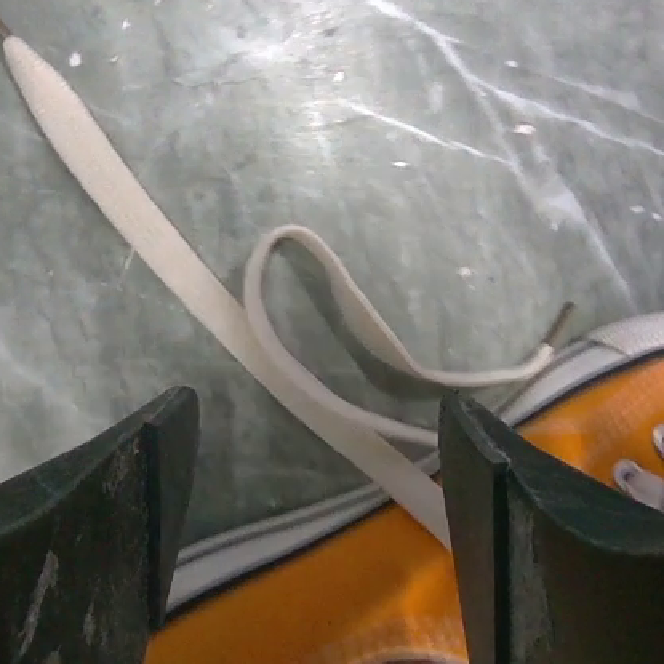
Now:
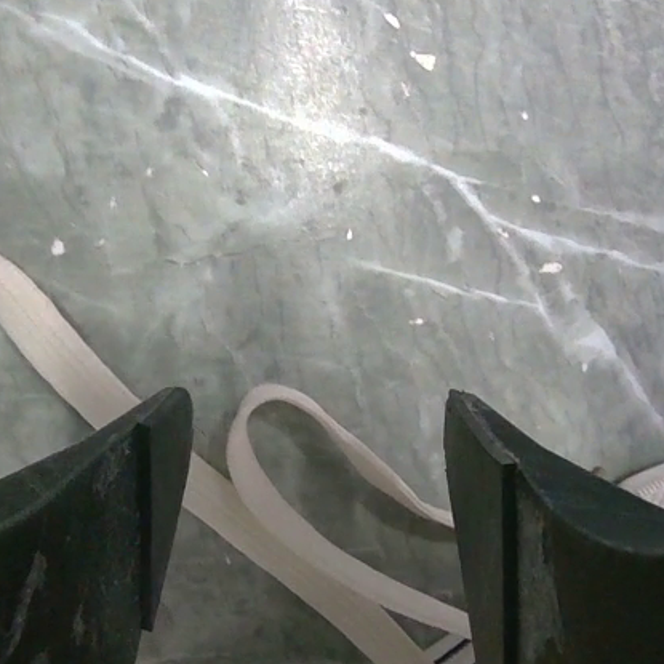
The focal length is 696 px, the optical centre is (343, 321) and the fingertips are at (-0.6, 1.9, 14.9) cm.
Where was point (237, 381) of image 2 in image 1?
[233, 199]
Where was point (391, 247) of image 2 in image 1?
[376, 93]
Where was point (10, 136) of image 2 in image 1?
out of view
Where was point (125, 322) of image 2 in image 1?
[134, 134]
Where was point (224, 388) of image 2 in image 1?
[222, 203]
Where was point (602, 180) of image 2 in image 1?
[574, 53]
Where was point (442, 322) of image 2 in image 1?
[422, 168]
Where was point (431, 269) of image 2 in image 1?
[413, 117]
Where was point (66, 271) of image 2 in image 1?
[83, 81]
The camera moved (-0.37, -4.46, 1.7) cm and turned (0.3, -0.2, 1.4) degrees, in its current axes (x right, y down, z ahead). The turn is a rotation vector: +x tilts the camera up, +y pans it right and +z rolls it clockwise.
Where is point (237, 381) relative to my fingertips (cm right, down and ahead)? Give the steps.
In image 1: (233, 199)
Lens distortion: small
Without the rotation = (233, 199) rotated by (-0.3, 0.2, -1.4) degrees = (233, 206)
Shift in y = 206 - 381 = -175 px
Pixels from centre = 206 - 321 = -115 px
Depth = (focal length * move down - pixels from centre * move ahead) / shift = (696 * (-4.46) - (-115) * 1.7) / (-175) = (-3104.16 - (-195.5)) / (-175) = -2908.66 / (-175) = 16.6 cm
Right of the camera = (x - centre x) * depth / focal length = (237 - 343) * 16.6 / 696 = -2.5 cm
Down from the camera = (y - centre y) * depth / focal length = (381 - 321) * 16.6 / 696 = 1.4 cm
From the fingertips = (right, down, depth) - fingertips = (-2.5, 1.4, 16.6) - (-0.6, 1.9, 14.9) = (-1.9, -0.5, 1.7) cm
Would closing now pinch that exact spot? maybe
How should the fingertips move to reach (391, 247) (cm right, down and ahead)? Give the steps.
In image 1: (376, 93)
Lens distortion: small
Without the rotation = (376, 93) rotated by (-0.3, 0.2, -1.4) degrees = (373, 96)
Shift in y = 96 - 247 = -151 px
Pixels from centre = 96 - 321 = -225 px
Depth = (focal length * move down - pixels from centre * move ahead) / shift = (696 * (-4.46) - (-225) * 1.7) / (-151) = (-3104.16 - (-382.5)) / (-151) = -2721.66 / (-151) = 18.0 cm
Right of the camera = (x - centre x) * depth / focal length = (391 - 343) * 18.0 / 696 = 1.2 cm
Down from the camera = (y - centre y) * depth / focal length = (247 - 321) * 18.0 / 696 = -1.9 cm
From the fingertips = (right, down, depth) - fingertips = (1.2, -1.9, 18.0) - (-0.6, 1.9, 14.9) = (1.8, -3.8, 3.1) cm
Would closing now pinch that exact spot? no
